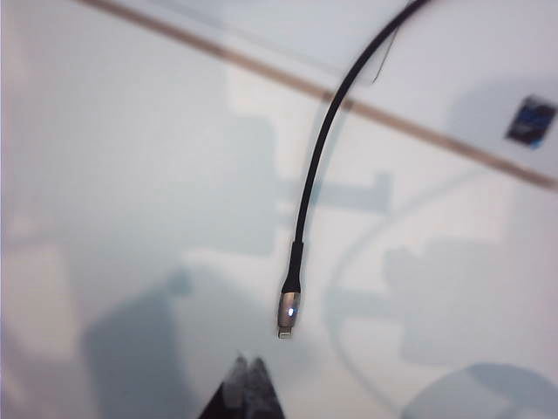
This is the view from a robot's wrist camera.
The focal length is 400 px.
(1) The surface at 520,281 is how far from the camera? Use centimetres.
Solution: 18.1cm.
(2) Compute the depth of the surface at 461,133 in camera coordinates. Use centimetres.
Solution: 16.6cm.
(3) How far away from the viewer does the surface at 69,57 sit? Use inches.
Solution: 7.4in.
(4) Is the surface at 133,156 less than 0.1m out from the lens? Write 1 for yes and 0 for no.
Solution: 0
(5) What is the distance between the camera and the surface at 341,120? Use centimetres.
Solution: 17.6cm.
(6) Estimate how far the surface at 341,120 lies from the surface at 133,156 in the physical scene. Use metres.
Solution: 0.102m.
